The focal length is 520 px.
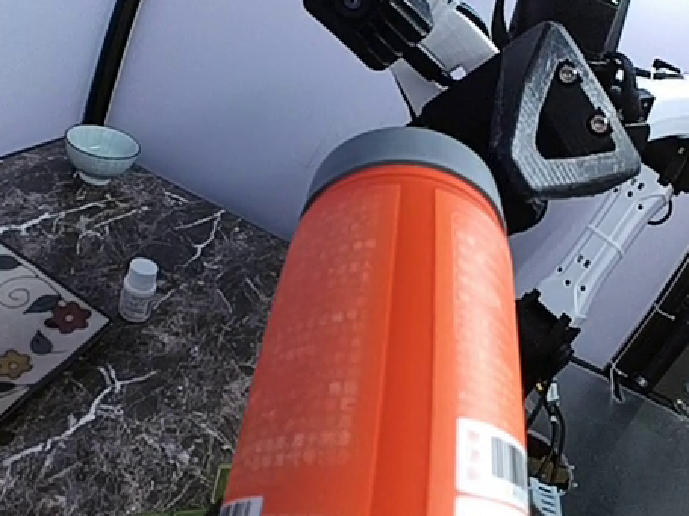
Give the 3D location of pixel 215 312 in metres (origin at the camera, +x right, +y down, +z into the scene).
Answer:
(-0.143, 0.061, 0.563)

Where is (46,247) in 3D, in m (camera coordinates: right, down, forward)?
(-0.336, -0.010, 0.521)

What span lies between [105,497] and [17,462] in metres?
0.07

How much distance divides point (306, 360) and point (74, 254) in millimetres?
547

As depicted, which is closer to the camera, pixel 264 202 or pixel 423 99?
pixel 423 99

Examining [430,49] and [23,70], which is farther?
[23,70]

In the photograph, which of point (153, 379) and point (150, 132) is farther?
point (150, 132)

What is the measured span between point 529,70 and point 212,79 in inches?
28.56

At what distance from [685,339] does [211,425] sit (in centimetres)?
76.6

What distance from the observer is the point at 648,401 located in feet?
2.59

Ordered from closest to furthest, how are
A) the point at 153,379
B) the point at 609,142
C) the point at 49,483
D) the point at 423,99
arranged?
the point at 609,142
the point at 423,99
the point at 49,483
the point at 153,379

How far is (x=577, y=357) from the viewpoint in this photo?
82.1cm

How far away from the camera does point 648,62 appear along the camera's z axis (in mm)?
619

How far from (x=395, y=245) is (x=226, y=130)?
77.3cm

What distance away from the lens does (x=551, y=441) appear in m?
0.58

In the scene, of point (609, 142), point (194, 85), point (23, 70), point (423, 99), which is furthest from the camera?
point (194, 85)

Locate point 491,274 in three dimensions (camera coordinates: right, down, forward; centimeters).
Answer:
(2.7, 0.3, 9.4)

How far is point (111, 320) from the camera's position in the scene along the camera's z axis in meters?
0.46

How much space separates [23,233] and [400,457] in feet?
1.95

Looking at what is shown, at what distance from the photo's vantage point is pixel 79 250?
546 mm

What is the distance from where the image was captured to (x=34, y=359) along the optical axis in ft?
1.25

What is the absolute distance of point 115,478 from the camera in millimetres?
341

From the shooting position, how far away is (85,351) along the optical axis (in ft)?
1.41
